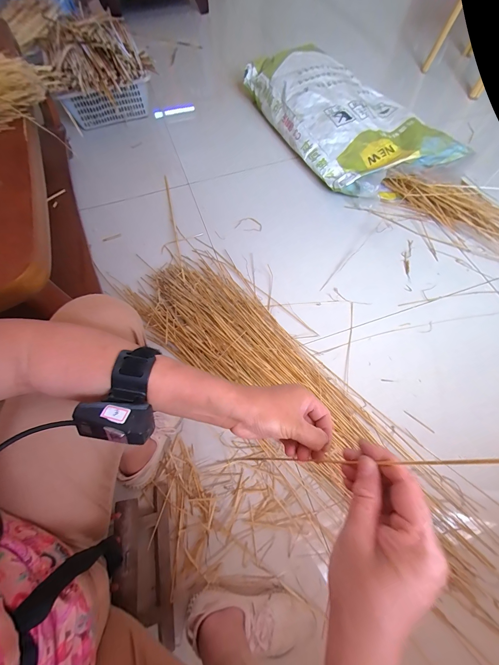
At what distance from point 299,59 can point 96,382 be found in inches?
59.26

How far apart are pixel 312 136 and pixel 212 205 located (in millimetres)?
472

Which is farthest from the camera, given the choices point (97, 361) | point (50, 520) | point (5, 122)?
point (5, 122)

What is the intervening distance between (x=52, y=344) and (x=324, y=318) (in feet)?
2.268

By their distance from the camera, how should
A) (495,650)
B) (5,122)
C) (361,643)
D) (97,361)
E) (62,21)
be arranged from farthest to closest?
(62,21) > (5,122) > (495,650) > (97,361) > (361,643)

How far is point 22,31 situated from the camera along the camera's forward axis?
1090mm

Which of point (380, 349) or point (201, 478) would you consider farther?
point (380, 349)

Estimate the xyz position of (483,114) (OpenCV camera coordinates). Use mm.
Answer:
(1244, -1155, 1428)

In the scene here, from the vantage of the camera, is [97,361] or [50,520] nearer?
[97,361]

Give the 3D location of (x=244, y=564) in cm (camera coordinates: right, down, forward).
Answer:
(-1.0, 48.7, 56.6)

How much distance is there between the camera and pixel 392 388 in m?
0.733

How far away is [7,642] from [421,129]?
1.474m

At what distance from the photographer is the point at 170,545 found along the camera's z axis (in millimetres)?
574

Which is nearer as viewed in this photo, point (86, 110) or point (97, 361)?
point (97, 361)

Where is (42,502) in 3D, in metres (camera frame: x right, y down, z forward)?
(-0.267, 0.218, 0.346)

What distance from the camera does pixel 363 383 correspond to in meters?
0.730

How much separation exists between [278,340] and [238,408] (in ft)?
1.634

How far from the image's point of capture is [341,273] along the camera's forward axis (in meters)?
0.870

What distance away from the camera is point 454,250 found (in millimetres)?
914

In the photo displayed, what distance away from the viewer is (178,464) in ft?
2.105

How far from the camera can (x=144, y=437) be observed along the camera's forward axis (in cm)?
24.7

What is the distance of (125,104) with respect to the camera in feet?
3.865

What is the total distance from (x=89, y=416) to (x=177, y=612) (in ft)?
1.820
